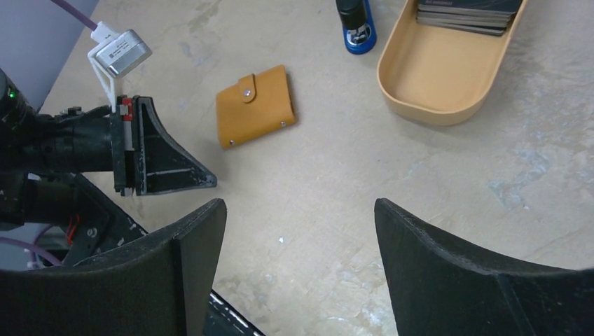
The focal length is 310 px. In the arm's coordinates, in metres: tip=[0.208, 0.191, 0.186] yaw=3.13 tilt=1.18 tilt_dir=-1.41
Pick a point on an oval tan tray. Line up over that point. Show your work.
Oval tan tray: at (440, 62)
Spot straight below the gripper: (368, 228)
Gap right in the picture ≈ 0.084 m
Gap up in the picture ≈ 0.167 m
Picture right, in the arm's axes = (cos(yaw), sin(yaw)) = (cos(3.13), sin(3.13)) = (-1.000, 0.012)
Picture up, in the arm's axes = (-sin(yaw), cos(yaw)) = (-0.012, -1.000)
Move = gap right · picture right + gap up · picture up = 0.084 · (-1.000, 0.012) + 0.167 · (-0.012, -1.000) = (-0.086, -0.166) m
Target = tip + move = (0.208, 0.191) + (-0.086, -0.166) = (0.122, 0.025) m
Distance to move = √((-0.086)² + (-0.166)²) = 0.187 m
Lined up before the move (within 0.02 m)? 0.187 ≥ 0.02, so no
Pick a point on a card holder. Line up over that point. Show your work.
Card holder: at (254, 106)
Spot straight below the gripper: (368, 228)
Gap right in the picture ≈ -0.128 m
Gap up in the picture ≈ 0.150 m
Picture right, in the arm's axes = (cos(yaw), sin(yaw)) = (cos(3.13), sin(3.13)) = (-1.000, 0.012)
Picture up, in the arm's axes = (-sin(yaw), cos(yaw)) = (-0.012, -1.000)
Move = gap right · picture right + gap up · picture up = -0.128 · (-1.000, 0.012) + 0.150 · (-0.012, -1.000) = (0.126, -0.152) m
Target = tip + move = (0.208, 0.191) + (0.126, -0.152) = (0.334, 0.039) m
Distance to move = √(0.126² + (-0.152)²) = 0.197 m
Lined up before the move (within 0.02 m)? 0.197 ≥ 0.02, so no
